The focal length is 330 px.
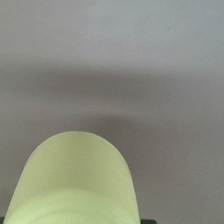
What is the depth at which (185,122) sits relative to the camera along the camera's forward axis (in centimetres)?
36.1

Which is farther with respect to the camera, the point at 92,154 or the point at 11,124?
the point at 11,124

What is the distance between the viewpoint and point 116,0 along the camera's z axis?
0.339 m

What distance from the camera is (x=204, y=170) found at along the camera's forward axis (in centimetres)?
37.1

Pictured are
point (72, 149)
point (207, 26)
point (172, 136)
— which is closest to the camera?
point (72, 149)

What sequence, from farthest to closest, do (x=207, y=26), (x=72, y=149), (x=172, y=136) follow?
(x=172, y=136), (x=207, y=26), (x=72, y=149)

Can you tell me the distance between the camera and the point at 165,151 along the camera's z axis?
1.207 ft

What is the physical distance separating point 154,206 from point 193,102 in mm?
129

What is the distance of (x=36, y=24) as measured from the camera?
34.7 centimetres

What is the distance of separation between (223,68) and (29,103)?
212 mm

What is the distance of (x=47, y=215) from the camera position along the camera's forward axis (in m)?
0.118

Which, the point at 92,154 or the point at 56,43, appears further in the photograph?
the point at 56,43

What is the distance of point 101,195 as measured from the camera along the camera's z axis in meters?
0.126

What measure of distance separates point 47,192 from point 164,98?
0.823 ft

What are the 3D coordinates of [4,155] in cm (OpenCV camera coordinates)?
(-12.6, 5.1, 37.7)

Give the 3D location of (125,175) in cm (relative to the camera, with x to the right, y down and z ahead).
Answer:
(0.7, 3.4, 17.8)

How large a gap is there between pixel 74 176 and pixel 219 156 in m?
0.267

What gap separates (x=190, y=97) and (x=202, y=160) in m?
0.073

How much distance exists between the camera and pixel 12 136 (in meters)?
0.372

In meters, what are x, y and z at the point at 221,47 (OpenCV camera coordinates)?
(0.112, -0.067, 0.344)

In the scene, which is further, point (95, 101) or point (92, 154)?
point (95, 101)

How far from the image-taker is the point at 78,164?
152 mm

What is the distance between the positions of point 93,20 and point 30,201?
0.256 m
